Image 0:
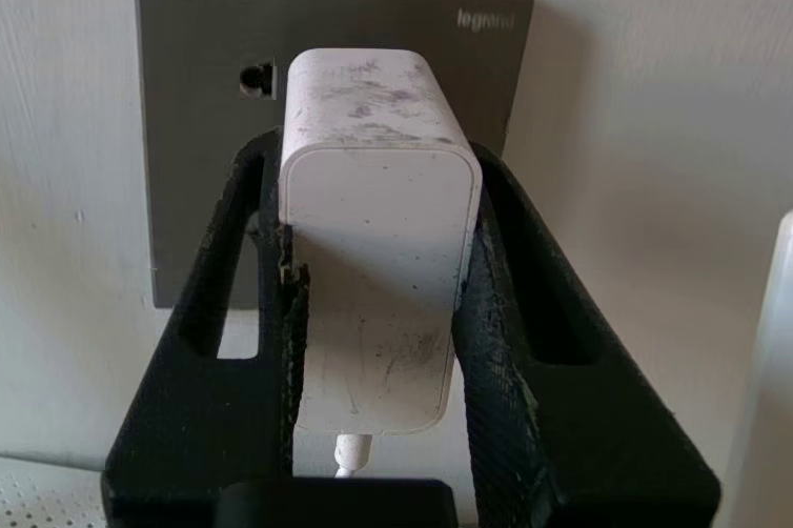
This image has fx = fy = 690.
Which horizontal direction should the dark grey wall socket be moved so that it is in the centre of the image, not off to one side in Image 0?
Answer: right
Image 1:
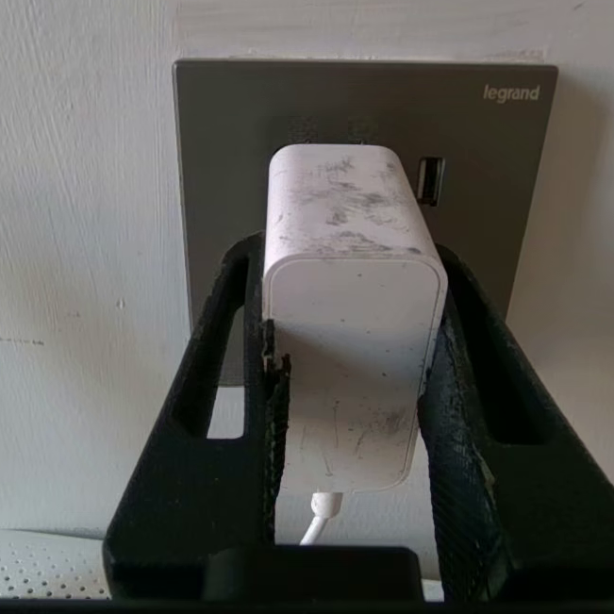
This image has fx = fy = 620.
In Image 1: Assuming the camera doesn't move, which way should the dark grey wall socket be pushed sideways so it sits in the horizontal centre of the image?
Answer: left
